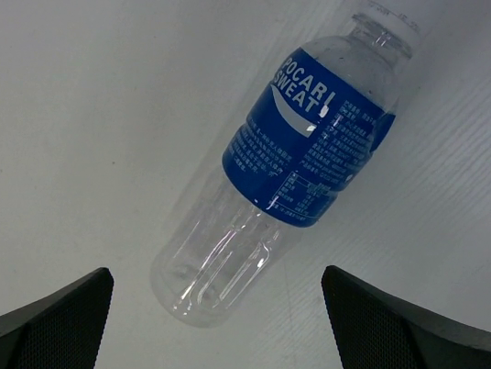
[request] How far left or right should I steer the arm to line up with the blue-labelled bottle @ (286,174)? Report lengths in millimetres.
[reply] Right by 32 mm
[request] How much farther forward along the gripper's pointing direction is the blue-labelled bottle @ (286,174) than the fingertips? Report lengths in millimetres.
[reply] 45 mm
